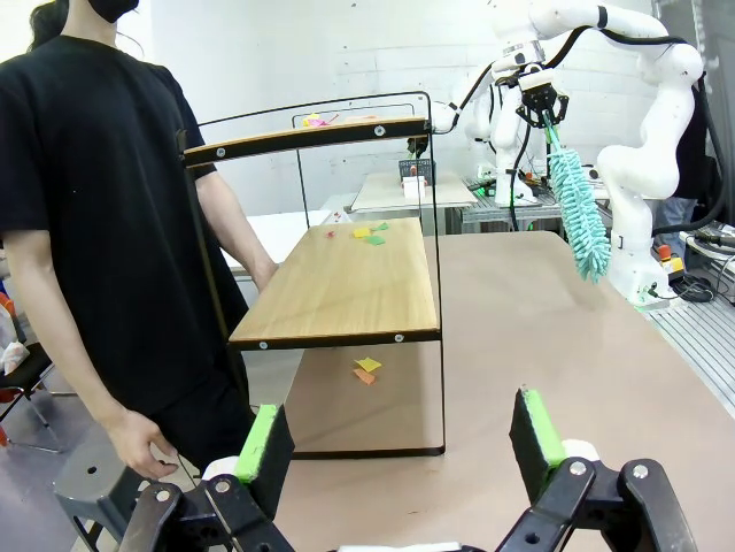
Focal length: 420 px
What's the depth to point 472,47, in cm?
310.6
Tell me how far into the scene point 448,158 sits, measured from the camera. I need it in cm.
322.4
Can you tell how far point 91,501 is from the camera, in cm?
78.5
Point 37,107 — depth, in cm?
33.9
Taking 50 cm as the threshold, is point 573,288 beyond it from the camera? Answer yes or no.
Yes
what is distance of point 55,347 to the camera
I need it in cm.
39.6
